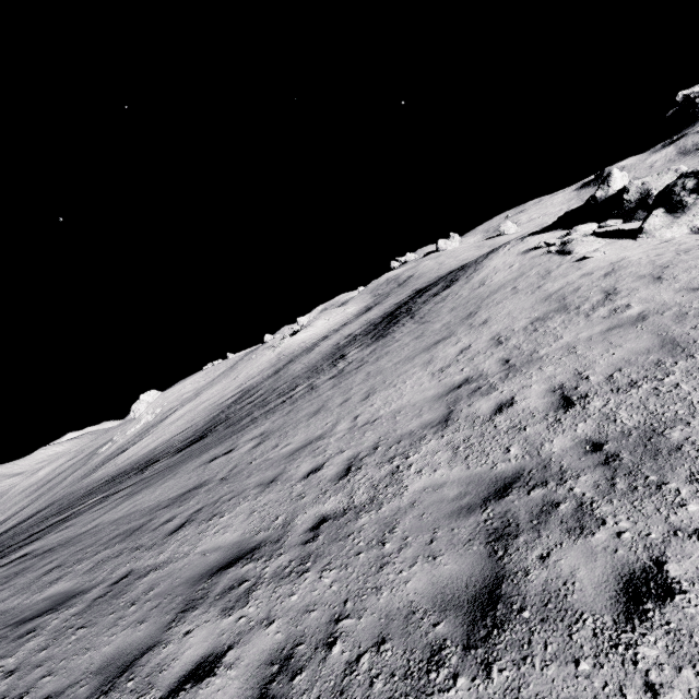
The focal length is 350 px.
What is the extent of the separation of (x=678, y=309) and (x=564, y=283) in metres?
5.03

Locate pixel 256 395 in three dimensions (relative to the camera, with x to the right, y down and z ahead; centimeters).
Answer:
(-717, 356, 2683)

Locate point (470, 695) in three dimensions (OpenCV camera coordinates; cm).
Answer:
(83, 238, 240)

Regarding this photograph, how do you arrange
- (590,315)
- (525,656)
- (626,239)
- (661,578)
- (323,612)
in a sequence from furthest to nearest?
(626,239) > (590,315) > (323,612) > (661,578) > (525,656)

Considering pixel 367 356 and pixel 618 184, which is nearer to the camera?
pixel 367 356

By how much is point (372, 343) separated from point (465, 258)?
107 ft

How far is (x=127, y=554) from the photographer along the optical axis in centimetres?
759

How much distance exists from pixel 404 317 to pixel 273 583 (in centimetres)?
1726

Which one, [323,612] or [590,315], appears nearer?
[323,612]

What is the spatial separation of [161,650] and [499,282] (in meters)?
16.6

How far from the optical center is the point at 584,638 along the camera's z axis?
2.46 meters

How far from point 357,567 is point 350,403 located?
6.94 m

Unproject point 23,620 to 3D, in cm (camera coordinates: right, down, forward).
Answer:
(-592, 493, 634)

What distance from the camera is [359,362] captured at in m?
16.3

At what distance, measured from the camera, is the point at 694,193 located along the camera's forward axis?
13.1 metres

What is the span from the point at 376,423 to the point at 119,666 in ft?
19.5

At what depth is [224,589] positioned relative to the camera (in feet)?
15.7

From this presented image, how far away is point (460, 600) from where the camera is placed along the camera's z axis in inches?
125

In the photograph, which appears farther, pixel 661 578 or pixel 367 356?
pixel 367 356

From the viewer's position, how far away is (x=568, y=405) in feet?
18.9

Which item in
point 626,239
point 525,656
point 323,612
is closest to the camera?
point 525,656

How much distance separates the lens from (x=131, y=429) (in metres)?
48.3

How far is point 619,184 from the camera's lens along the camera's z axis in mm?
18250
